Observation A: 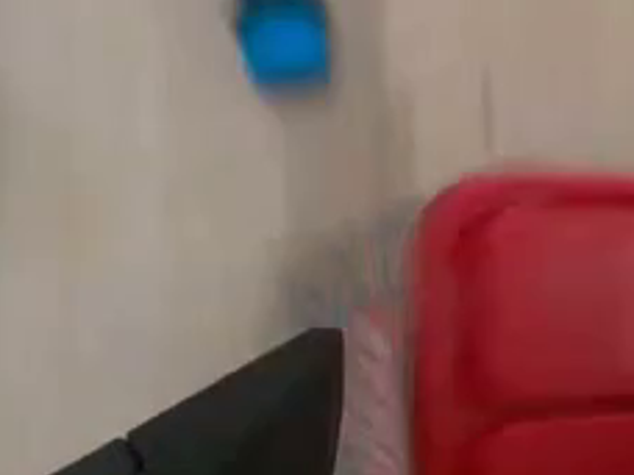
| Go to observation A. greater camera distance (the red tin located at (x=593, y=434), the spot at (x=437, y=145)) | the spot at (x=437, y=145) |
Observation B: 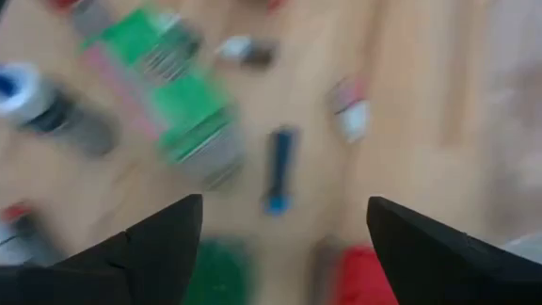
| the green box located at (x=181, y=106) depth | 5.1 in |
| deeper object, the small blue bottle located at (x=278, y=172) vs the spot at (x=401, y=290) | the small blue bottle located at (x=278, y=172) |
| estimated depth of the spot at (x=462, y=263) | 2.5 in |
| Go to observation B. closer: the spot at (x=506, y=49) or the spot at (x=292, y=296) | the spot at (x=292, y=296) |
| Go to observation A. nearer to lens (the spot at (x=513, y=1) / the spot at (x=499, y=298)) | the spot at (x=499, y=298) |
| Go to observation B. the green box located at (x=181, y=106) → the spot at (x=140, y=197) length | 5.5 in |
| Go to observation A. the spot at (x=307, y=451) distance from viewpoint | 3.7 in |
